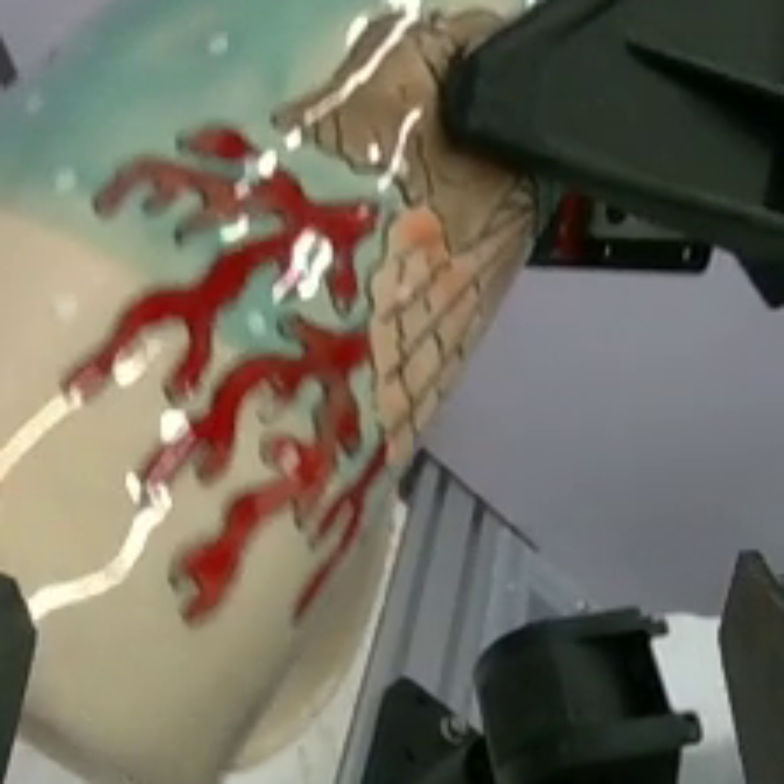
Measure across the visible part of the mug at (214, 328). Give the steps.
Physical size ~ 8.2 cm
Edge pixels: (7, 99), (390, 522)
Size in pixels = sqrt((390 - 7)**2 + (522 - 99)**2) = 571 px
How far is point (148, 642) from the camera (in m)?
0.168
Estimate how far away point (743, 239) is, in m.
0.228
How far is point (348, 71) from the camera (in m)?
0.190
